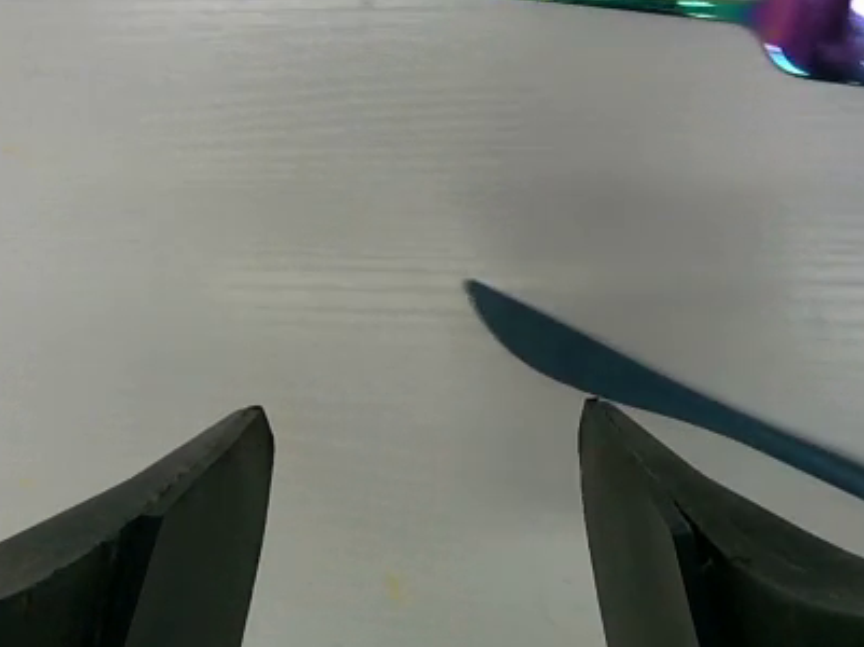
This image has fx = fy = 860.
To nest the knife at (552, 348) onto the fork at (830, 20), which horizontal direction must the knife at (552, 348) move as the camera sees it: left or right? Right
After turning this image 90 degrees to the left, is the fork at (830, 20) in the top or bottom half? Top
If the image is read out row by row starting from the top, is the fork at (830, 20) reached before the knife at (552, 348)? Yes
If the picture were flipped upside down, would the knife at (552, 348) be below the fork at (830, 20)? No
